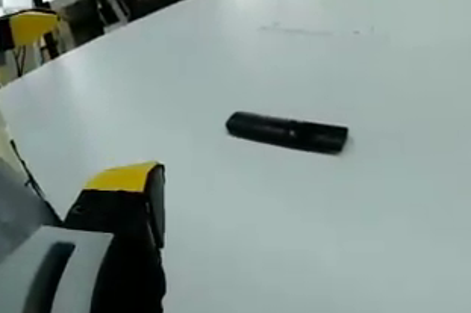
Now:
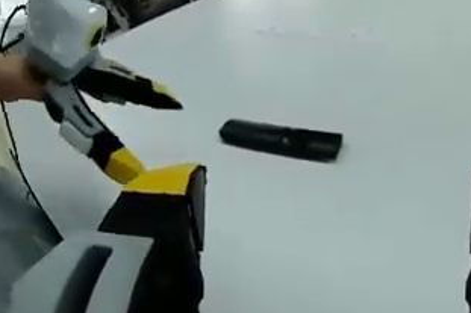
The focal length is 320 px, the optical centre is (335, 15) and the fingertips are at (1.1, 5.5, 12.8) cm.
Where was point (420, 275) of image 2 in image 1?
[428, 268]
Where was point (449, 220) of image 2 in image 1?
[455, 216]
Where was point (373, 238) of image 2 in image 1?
[380, 229]
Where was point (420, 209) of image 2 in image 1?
[426, 202]
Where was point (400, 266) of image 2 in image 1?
[408, 258]
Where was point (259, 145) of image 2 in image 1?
[265, 138]
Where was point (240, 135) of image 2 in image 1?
[246, 127]
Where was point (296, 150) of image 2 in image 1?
[302, 142]
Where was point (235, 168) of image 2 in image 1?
[242, 160]
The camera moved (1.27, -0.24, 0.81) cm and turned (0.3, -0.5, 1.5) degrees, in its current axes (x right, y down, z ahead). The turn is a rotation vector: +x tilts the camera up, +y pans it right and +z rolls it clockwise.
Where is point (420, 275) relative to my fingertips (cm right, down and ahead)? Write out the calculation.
In image 1: (428, 268)
Lens distortion: too large to triangulate
Depth by eye ≈ 17.4 cm
Right of the camera ≈ 6.3 cm
Down from the camera ≈ 19.6 cm
Offset = (right, down, depth) - fingertips = (6.3, 19.6, 17.4) - (1.1, 5.5, 12.8) = (5.2, 14.1, 4.6) cm
Is that point where the fingertips would close? no
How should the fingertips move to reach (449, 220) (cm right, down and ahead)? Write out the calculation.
In image 1: (455, 216)
Lens distortion: too large to triangulate
Depth by eye ≈ 22.2 cm
Right of the camera ≈ 9.8 cm
Down from the camera ≈ 17.7 cm
Offset = (right, down, depth) - fingertips = (9.8, 17.7, 22.2) - (1.1, 5.5, 12.8) = (8.7, 12.2, 9.4) cm
Is that point where the fingertips would close? no
